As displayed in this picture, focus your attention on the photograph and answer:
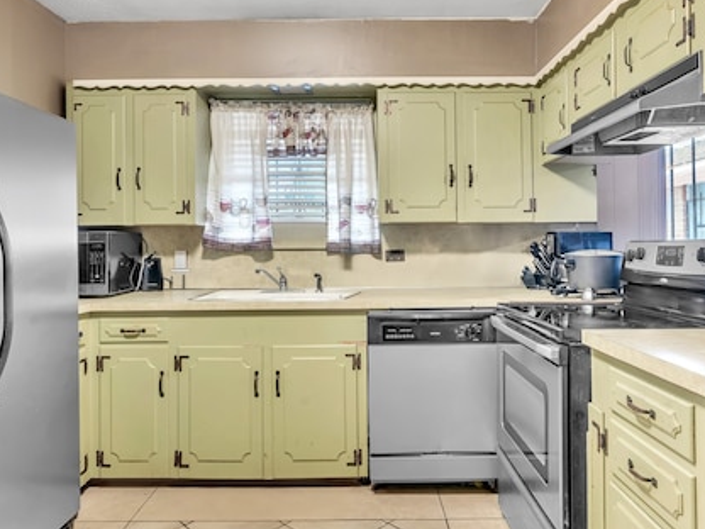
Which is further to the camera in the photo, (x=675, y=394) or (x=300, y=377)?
(x=300, y=377)

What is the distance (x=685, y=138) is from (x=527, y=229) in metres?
1.10

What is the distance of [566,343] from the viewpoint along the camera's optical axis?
5.19 feet

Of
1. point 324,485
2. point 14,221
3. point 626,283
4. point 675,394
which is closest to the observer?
point 675,394

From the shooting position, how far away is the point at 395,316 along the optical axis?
2.45 metres

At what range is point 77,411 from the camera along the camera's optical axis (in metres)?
2.12

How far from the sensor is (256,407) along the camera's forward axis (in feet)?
8.28

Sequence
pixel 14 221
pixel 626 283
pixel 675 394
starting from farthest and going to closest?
1. pixel 626 283
2. pixel 14 221
3. pixel 675 394

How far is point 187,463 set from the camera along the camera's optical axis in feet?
8.35

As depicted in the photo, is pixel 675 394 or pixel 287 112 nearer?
pixel 675 394

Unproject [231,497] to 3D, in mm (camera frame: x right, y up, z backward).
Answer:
(-558, -1072, -2482)

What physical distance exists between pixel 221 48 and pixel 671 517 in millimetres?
2855

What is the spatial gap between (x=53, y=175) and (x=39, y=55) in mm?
1249

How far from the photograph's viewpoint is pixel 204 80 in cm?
282

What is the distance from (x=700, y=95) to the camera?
1.44 metres

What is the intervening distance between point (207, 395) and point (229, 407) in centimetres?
12

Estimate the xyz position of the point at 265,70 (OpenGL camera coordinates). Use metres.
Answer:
(-0.48, 1.08, -2.87)

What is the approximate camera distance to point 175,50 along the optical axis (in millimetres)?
2907

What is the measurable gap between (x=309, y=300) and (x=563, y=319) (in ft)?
3.80

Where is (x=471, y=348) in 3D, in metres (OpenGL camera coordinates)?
(0.55, -0.38, -2.40)

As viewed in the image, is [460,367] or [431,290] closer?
[460,367]

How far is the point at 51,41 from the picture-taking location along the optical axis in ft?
9.24

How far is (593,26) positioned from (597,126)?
0.40 metres
